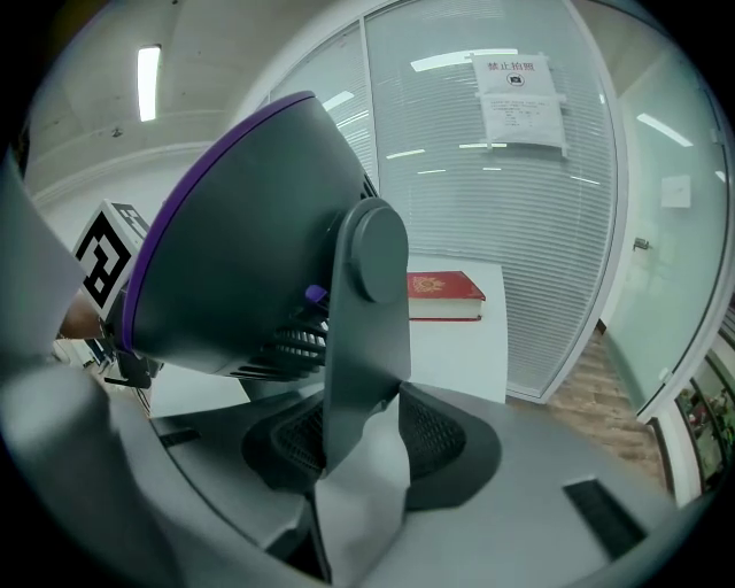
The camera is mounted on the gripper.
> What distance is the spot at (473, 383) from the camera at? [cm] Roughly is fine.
~19 centimeters
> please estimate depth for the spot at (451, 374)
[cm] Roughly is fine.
~20 centimeters
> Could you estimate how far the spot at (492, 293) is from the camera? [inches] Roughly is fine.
~16 inches
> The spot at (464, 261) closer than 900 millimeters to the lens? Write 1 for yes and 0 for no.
1
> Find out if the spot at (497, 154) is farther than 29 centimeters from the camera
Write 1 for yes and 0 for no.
1
